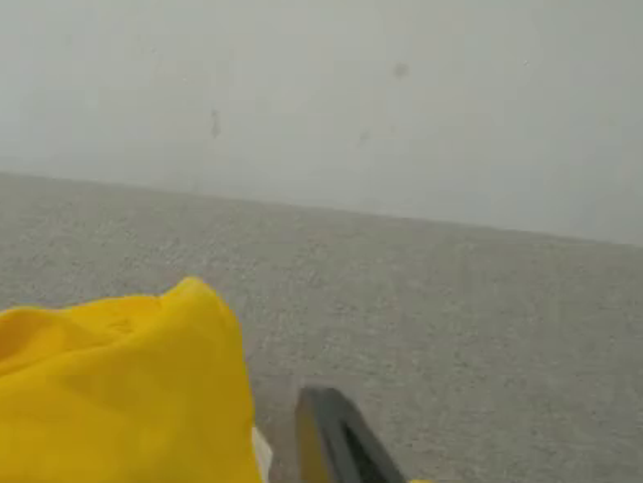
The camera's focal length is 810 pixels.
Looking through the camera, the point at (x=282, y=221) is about 43.5 centimeters away.
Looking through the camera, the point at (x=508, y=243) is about 43.3 centimeters away.
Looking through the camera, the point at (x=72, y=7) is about 56.6 centimeters away.
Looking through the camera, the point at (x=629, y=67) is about 54.0 centimeters away.
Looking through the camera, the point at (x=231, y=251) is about 40.2 centimeters away.
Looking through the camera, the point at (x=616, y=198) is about 58.5 centimeters away.
